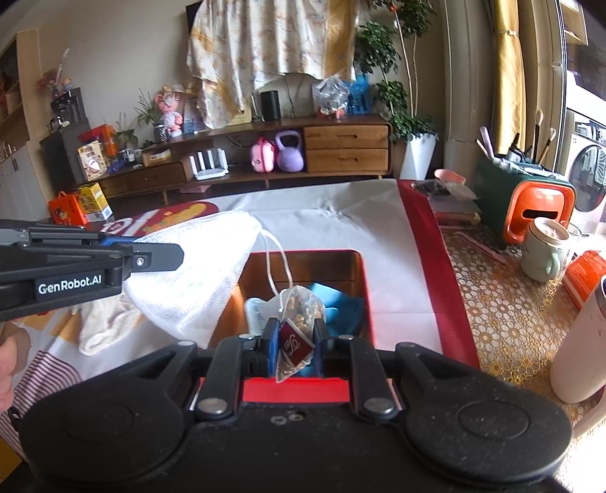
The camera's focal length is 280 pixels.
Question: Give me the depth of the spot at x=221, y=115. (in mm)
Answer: I'd say 1766 millimetres.

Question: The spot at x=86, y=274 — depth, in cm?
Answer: Its depth is about 9.3 centimetres.

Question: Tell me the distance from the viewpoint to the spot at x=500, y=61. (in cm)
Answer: Estimated at 89.2 centimetres.

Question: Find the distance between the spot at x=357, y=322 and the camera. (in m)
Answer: 0.304 metres from the camera.

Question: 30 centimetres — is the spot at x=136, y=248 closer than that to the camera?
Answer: Yes.

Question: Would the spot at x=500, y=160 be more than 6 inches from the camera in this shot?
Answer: Yes.

